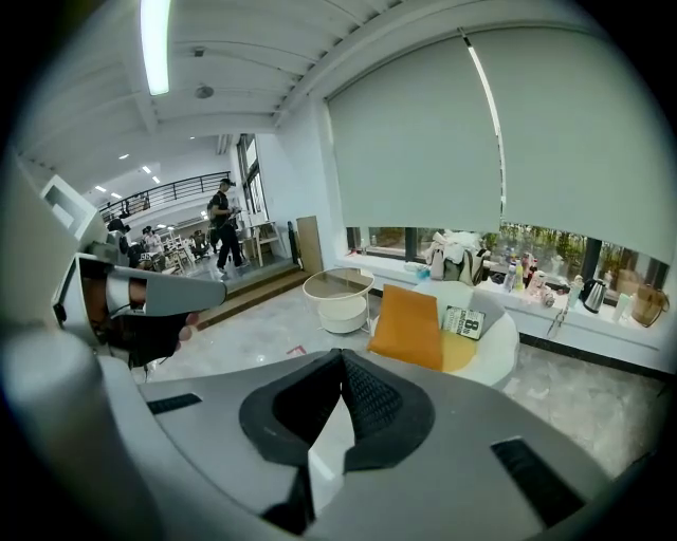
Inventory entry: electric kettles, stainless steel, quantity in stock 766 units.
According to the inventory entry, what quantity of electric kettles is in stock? 766 units
Estimate how far from the lens the orange pillow at 412,325 is. Round it. 0.9 m
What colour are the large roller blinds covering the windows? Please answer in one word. Grey
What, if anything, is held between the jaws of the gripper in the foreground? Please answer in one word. Nothing
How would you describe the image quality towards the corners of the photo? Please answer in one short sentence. The corners fade to black, as is typical of a fisheye lens.
Which is nearer in depth, pixel 216,181 or pixel 295,331? Pixel 295,331
Is the distance from the camera to pixel 279,207 smaller than the distance from the camera to pixel 363,154? (Y/N) N
